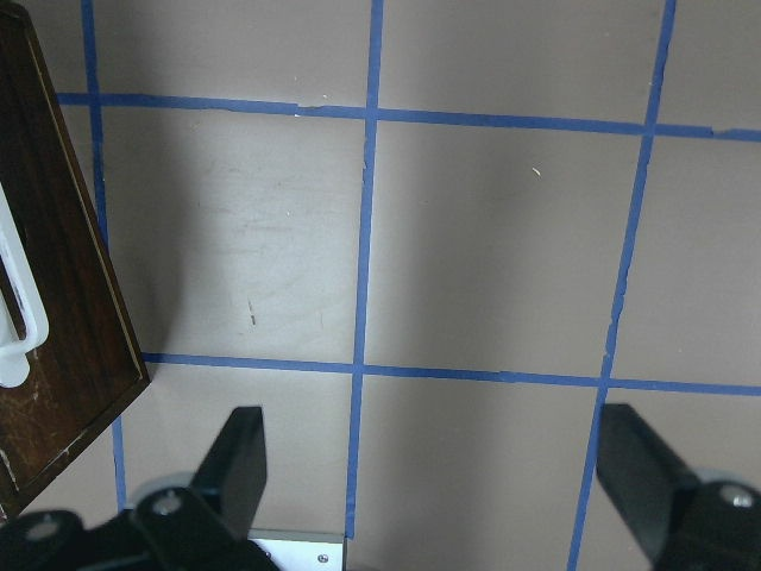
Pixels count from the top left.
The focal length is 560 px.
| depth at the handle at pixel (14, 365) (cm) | 36.0 |
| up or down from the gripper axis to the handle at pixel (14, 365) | down |
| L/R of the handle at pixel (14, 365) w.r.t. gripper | left |
